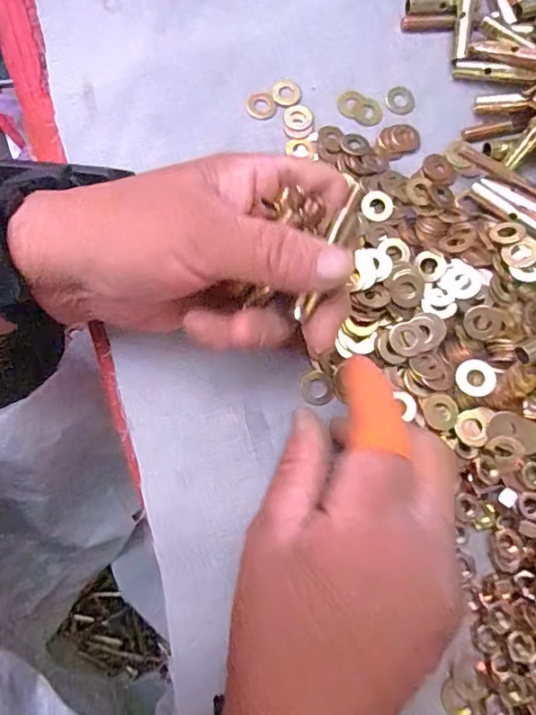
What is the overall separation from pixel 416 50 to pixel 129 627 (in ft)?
2.205

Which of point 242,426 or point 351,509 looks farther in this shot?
point 242,426

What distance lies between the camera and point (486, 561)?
0.877 feet

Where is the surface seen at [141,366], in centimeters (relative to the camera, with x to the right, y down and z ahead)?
(-6.4, 0.3, 26.5)

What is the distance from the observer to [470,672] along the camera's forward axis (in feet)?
0.863

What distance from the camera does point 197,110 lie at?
27.9 centimetres

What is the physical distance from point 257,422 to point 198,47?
212 mm

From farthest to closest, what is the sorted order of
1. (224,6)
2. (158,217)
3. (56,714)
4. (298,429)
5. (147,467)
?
1. (56,714)
2. (224,6)
3. (147,467)
4. (298,429)
5. (158,217)

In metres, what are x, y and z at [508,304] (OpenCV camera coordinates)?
(0.115, -0.027, 0.264)

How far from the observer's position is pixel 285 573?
201 millimetres

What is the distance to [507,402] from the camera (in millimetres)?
262

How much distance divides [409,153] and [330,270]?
13.7 cm

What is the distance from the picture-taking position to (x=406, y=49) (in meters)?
0.299

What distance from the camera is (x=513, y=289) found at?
0.866ft

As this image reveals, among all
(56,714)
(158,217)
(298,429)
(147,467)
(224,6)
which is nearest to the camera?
(158,217)

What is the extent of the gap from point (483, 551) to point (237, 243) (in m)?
0.187

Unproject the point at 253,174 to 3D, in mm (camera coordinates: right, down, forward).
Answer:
(-6, -73, 203)

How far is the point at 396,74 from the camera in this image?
29.9cm

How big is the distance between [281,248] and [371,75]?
173 mm

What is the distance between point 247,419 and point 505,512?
0.411 feet

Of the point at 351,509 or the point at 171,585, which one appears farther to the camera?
the point at 171,585

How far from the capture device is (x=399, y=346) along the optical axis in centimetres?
26.5

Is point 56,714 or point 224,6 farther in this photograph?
point 56,714
